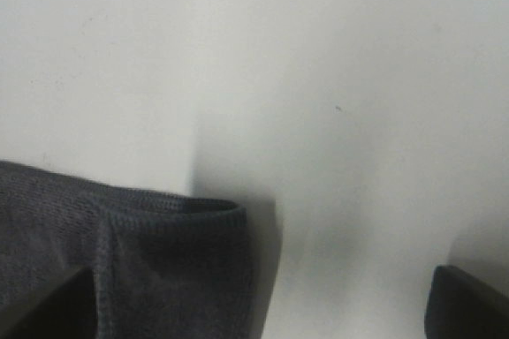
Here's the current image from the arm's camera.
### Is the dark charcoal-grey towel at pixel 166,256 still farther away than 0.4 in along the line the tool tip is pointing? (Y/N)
Y

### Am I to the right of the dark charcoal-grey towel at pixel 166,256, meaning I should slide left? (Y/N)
Y

